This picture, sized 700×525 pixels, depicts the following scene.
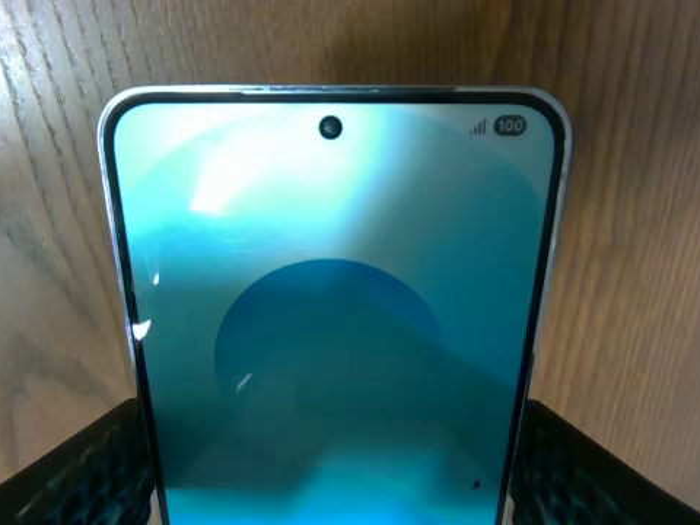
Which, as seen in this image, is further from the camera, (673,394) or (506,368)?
(673,394)

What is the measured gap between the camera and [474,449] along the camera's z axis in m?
0.088

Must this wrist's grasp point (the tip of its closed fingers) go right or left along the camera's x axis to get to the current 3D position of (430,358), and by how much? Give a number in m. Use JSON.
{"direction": "right", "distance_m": 0.020}

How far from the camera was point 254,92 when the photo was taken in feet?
0.224

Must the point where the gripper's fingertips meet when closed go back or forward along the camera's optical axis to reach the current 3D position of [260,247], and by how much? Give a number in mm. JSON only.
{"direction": "back", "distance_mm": 20}

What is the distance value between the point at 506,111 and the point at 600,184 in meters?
0.188

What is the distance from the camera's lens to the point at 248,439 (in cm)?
8.7

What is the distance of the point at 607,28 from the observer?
0.644 feet

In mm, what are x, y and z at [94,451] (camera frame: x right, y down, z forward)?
(-38, 28, 69)

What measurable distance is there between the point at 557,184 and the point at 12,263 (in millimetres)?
198

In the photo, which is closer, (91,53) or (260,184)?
(260,184)

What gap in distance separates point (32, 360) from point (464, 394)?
20.1 cm

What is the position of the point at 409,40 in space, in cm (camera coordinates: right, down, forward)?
(2.2, -8.4, 18.0)

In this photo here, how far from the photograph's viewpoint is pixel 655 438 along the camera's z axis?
1.110 ft

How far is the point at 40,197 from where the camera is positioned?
0.172m

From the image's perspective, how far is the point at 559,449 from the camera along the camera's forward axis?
0.077 meters

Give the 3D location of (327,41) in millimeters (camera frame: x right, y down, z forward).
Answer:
(-8, -81, 173)

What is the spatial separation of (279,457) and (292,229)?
44mm

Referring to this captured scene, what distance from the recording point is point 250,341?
0.264 feet

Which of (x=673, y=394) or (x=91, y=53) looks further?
(x=673, y=394)

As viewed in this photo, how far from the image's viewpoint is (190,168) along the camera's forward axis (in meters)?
0.071

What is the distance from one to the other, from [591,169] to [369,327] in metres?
0.190

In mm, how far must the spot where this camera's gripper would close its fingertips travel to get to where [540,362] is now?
216

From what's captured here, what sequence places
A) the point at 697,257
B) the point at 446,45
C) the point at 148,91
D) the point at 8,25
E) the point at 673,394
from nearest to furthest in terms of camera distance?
the point at 148,91
the point at 8,25
the point at 446,45
the point at 697,257
the point at 673,394

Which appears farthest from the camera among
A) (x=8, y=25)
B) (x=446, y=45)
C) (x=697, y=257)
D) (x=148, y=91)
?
(x=697, y=257)

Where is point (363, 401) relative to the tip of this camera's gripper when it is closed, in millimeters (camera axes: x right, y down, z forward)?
(8, -9, -10)
